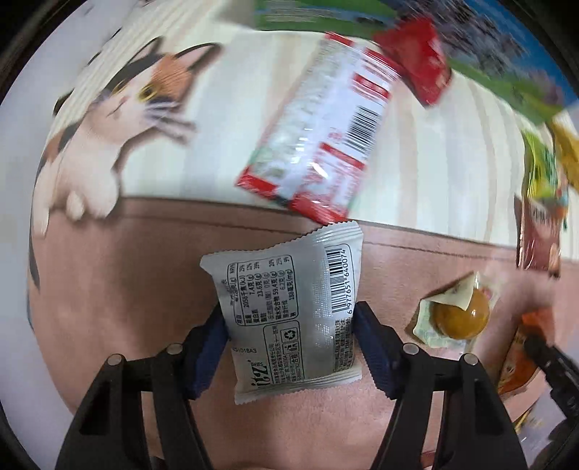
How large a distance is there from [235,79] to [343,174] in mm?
86

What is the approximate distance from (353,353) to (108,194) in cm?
16.3

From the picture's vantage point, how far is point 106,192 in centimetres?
9.4

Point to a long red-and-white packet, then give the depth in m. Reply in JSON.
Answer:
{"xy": [322, 123], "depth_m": 0.105}

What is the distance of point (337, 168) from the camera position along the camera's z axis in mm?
107

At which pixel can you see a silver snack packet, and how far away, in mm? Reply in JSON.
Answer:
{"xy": [290, 318], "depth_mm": 93}

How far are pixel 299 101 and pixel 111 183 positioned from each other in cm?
11.8

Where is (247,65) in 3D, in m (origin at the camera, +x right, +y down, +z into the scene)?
(-0.026, -0.110, 0.101)

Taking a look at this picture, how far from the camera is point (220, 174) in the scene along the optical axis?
10.2 centimetres

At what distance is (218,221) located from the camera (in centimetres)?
10.3

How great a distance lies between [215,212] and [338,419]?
0.492 feet

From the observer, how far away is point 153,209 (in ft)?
0.330

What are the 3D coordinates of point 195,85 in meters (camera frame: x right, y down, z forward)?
(-0.057, -0.096, 0.100)

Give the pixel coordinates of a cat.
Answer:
[118, 118]

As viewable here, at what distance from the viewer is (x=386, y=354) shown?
0.066 metres

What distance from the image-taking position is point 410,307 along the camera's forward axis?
111 mm

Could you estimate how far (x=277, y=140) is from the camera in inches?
4.07
